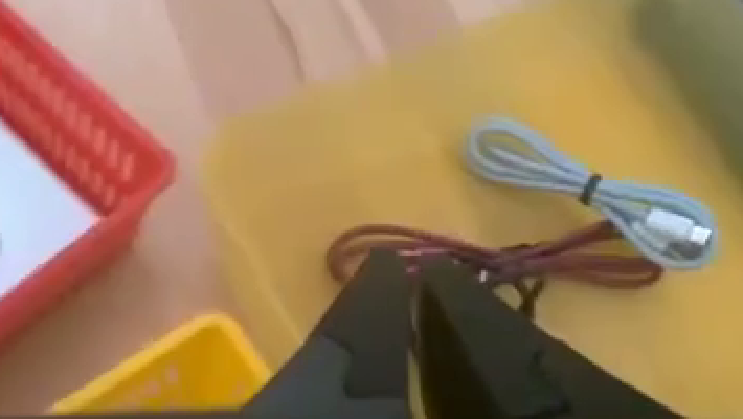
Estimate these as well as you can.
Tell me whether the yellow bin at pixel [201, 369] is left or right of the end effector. Left
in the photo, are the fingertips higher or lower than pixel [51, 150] Lower
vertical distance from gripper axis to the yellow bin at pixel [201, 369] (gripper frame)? Down by 62 millimeters
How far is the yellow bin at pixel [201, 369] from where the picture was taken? 196 millimeters
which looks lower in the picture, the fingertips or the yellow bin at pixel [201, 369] The yellow bin at pixel [201, 369]
